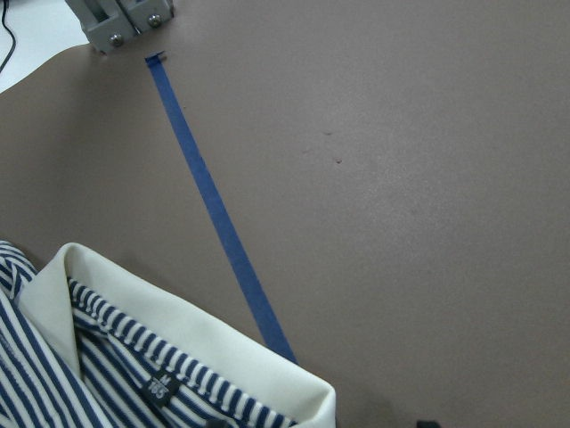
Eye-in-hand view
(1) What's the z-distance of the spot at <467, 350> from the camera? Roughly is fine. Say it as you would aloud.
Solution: Eighteen centimetres.
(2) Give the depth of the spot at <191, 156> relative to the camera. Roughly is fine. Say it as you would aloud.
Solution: Twenty-six centimetres.
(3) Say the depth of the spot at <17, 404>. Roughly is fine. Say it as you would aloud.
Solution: Twenty centimetres.
